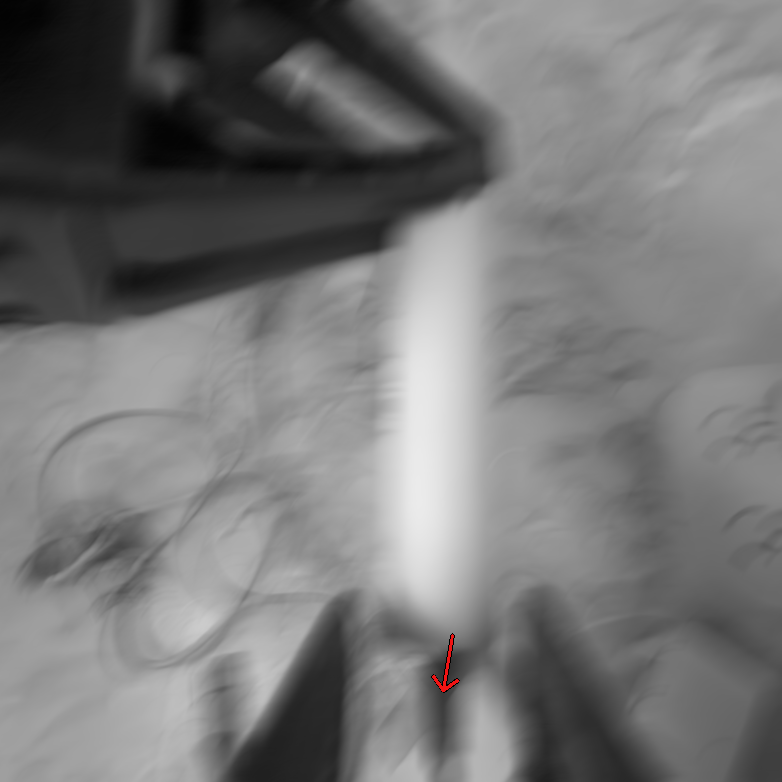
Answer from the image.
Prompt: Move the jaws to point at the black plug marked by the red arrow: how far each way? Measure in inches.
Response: 0.0 inches left, 0.6 inches down

